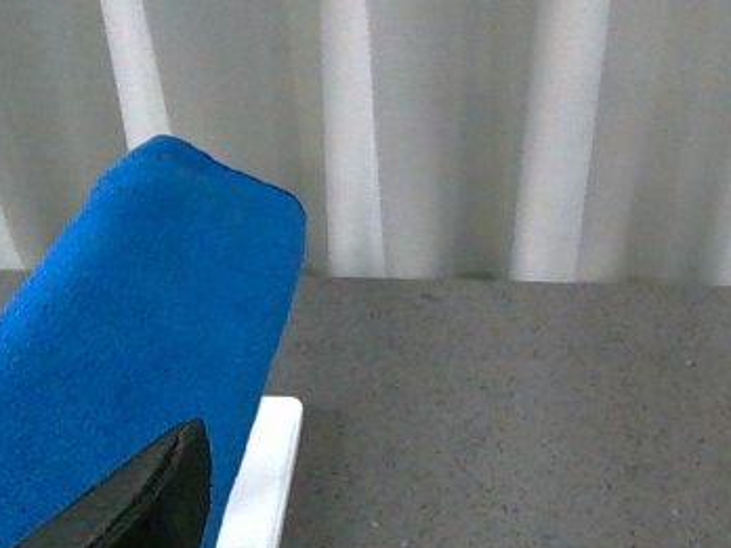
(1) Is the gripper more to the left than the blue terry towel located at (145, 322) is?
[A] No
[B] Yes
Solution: A
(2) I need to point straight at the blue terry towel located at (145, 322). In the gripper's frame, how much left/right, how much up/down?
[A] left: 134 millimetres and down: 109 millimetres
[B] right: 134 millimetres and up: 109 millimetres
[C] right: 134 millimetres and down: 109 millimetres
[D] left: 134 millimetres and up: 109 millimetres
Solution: A
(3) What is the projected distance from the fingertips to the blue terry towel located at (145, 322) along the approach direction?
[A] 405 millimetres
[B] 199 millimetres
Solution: B
